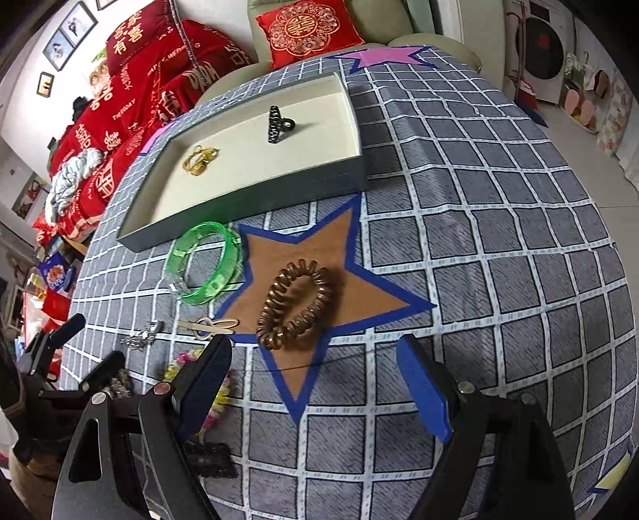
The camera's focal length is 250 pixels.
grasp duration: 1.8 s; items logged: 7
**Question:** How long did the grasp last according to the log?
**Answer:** The grasp lasted 1.8 s.

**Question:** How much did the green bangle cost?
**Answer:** Can't tell from the photo

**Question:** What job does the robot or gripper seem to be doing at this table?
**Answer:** It seems to be sorting hair accessories and small jewelry into an open box.

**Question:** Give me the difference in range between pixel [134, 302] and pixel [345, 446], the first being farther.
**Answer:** 10.4 centimetres

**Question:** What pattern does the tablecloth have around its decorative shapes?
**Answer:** A grid of pale lines

